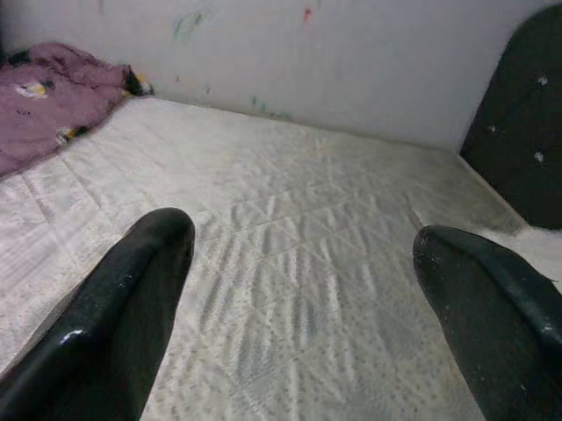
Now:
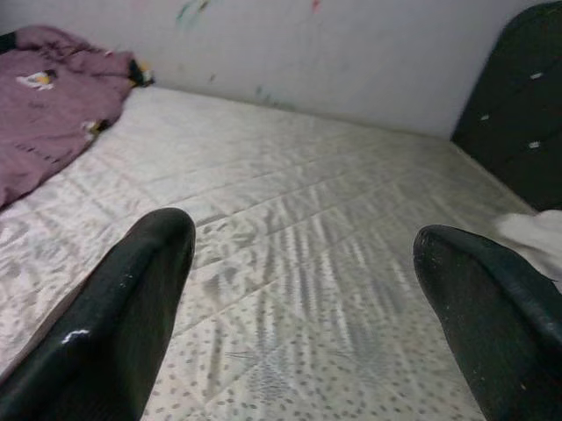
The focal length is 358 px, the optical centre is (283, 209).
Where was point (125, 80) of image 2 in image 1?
[120, 91]
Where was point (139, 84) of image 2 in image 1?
[137, 95]
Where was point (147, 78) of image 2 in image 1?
[146, 90]
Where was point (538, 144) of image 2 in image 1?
[542, 157]
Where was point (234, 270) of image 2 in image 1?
hidden
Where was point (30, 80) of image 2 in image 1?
[28, 90]
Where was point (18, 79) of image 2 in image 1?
[17, 90]
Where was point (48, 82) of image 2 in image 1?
[44, 92]
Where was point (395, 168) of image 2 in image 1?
[379, 180]
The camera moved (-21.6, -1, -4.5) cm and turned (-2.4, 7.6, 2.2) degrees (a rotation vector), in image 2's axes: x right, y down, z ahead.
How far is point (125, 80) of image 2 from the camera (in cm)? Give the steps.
Same point in image 1: (120, 91)
Lens distortion: small
With the camera's turn undone = (120, 91) rotated by (2.4, -7.6, -2.2) degrees = (50, 72)
Shift in x = 50 − 125 = -75 px
Pixels from centre = 50 − 283 = -233 px
Depth = (focal length × move right − pixels from centre × move ahead) ÷ shift = (358 × (-21.6) − (-233) × (-4.5)) ÷ (-75) = (-7732.8 − 1048.5) ÷ (-75) = -8781.3 ÷ (-75) = 117.1 cm
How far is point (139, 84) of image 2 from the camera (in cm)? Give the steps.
Same point in image 1: (137, 95)
Lens distortion: small
With the camera's turn undone = (137, 95) rotated by (2.4, -7.6, -2.2) degrees = (70, 77)
Shift in x = 70 − 139 = -69 px
Pixels from centre = 70 − 283 = -213 px
Depth = (focal length × move right − pixels from centre × move ahead) ÷ shift = (358 × (-21.6) − (-213) × (-4.5)) ÷ (-69) = (-7732.8 − 958.5) ÷ (-69) = -8691.3 ÷ (-69) = 126.0 cm
